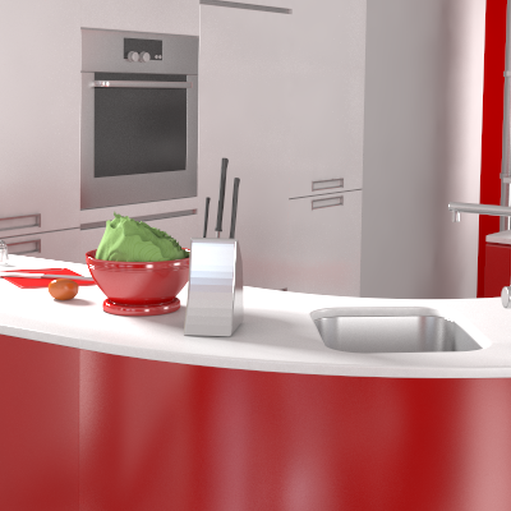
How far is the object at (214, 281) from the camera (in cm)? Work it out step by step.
Edge pixels: (215, 239), (214, 336)
True size ≈ 18.8 cm
Size in pixels = √((215 − 214)² + (336 − 239)²) = 97 px
Focal length ≈ 1130 px
Depth = focal length × true size / size in pixels = 1130 × 18.8 / 97 = 219.0 cm
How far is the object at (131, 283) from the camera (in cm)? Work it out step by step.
Edge pixels: (88, 266), (189, 272)
True size ≈ 21.3 cm
Size in pixels = √((189 − 88)² + (272 − 266)²) = 101 px
Depth = focal length × true size / size in pixels = 1130 × 21.3 / 101 = 238.3 cm
